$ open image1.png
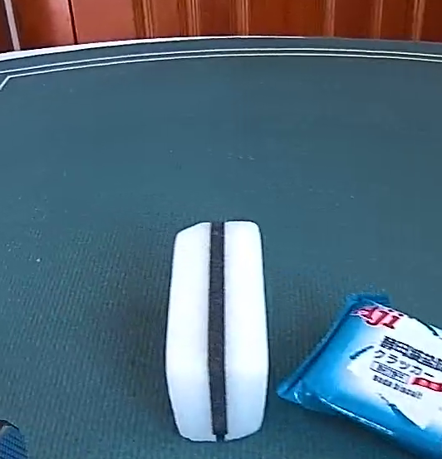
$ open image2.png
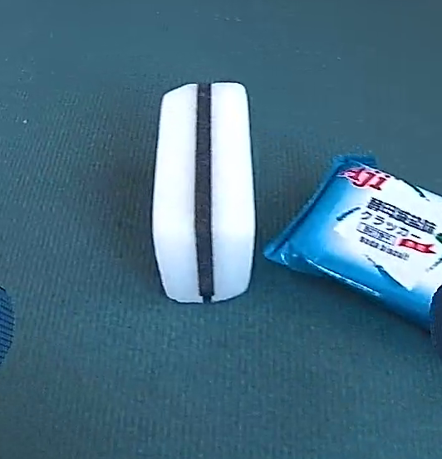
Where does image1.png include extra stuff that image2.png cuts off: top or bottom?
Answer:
top
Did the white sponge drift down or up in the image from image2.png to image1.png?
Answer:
down
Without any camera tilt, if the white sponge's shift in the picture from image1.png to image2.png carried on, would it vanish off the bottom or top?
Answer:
top
